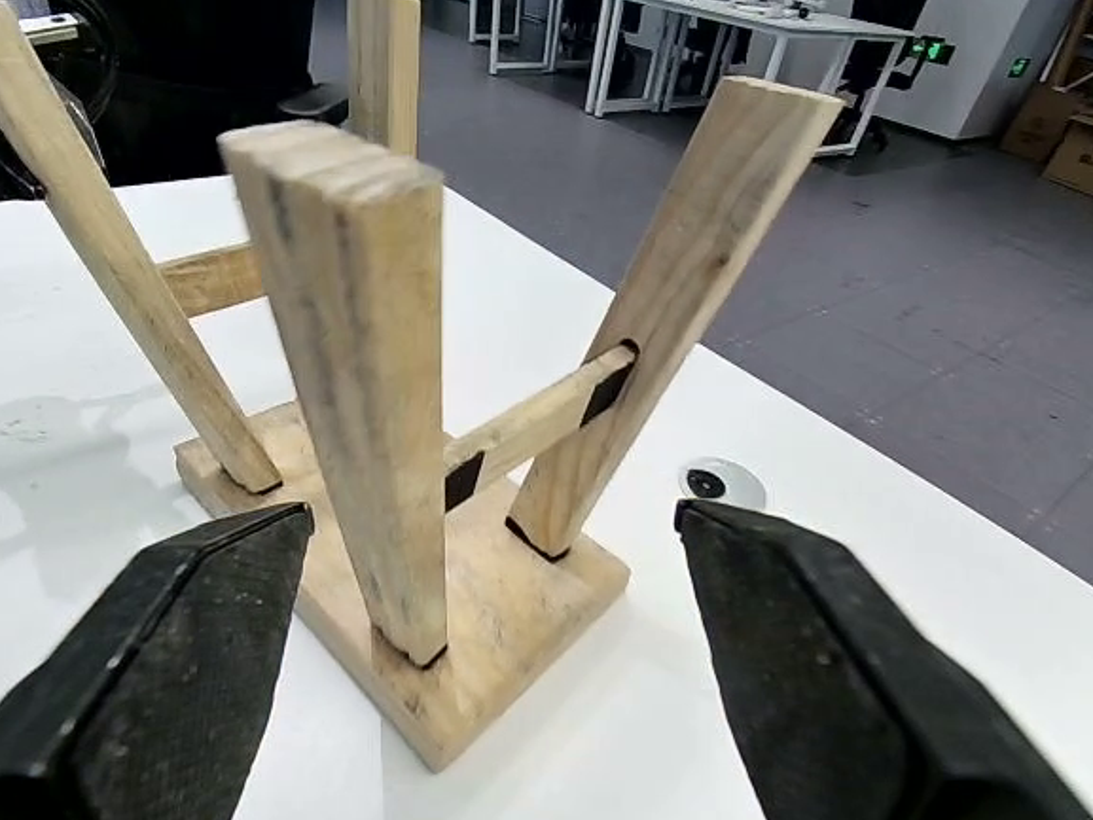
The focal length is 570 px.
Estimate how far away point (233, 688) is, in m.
0.075
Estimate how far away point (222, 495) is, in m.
0.308
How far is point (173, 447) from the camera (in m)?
0.332
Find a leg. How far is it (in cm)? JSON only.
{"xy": [762, 129], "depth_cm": 13.6}
